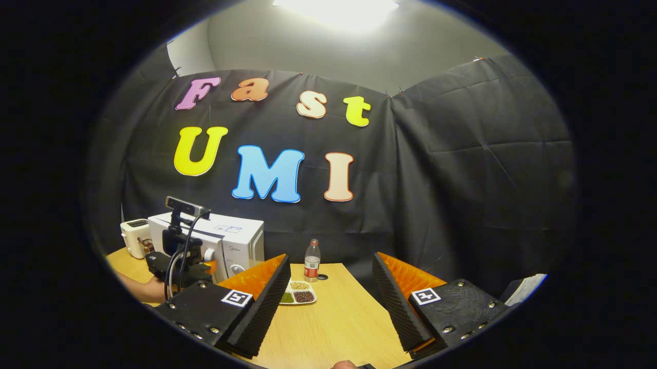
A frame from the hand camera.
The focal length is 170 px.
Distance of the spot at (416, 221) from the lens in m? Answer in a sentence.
The spot at (416, 221) has a depth from the camera of 0.768 m.
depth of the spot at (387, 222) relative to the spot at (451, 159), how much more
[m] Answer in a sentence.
The depth of the spot at (387, 222) exceeds that of the spot at (451, 159) by 0.286 m.
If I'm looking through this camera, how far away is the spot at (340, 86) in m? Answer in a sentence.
The spot at (340, 86) has a depth from the camera of 0.953 m.
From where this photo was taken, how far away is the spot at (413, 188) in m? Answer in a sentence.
The z-distance from the camera to the spot at (413, 188) is 0.821 m.
